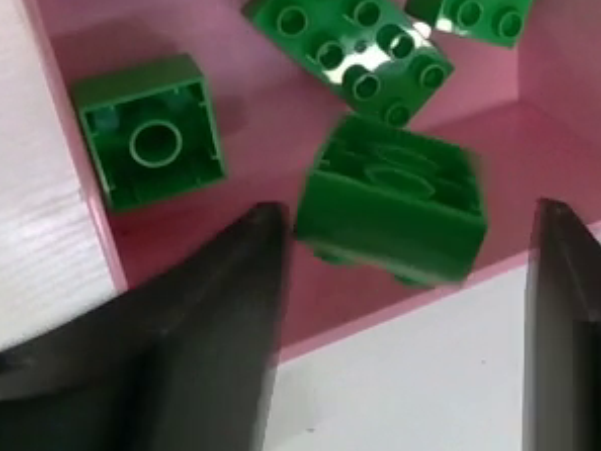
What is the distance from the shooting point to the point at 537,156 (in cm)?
24.2

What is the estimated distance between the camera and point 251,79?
23.6 centimetres

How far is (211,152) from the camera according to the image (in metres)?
0.219

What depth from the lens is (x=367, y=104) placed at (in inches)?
9.49

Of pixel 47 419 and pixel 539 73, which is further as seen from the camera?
pixel 539 73

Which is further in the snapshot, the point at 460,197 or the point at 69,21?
the point at 69,21

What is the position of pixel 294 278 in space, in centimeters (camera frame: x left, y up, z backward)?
(0.1, -1.3, -21.3)

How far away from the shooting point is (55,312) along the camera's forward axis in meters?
0.253

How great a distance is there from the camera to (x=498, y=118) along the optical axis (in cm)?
26.6

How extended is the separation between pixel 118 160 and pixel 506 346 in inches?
7.65

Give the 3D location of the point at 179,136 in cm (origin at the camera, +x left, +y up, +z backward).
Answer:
(3.1, 2.3, -20.9)

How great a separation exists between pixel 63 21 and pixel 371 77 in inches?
3.36

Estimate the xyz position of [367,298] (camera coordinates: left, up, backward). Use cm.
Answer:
(-1.7, -1.8, -20.2)

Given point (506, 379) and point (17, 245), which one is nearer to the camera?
point (17, 245)

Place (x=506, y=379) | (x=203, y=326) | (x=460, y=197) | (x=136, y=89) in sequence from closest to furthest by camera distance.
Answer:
(x=203, y=326), (x=460, y=197), (x=136, y=89), (x=506, y=379)

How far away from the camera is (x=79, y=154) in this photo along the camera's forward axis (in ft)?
0.554

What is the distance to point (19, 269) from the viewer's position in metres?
0.243

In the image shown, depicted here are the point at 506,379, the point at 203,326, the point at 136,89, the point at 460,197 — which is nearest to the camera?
the point at 203,326

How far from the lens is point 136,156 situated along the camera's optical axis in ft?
0.684

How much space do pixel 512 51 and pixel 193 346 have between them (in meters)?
0.201

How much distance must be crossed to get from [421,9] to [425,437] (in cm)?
19.2

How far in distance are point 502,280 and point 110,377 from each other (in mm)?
261

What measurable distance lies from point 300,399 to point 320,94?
0.121 metres
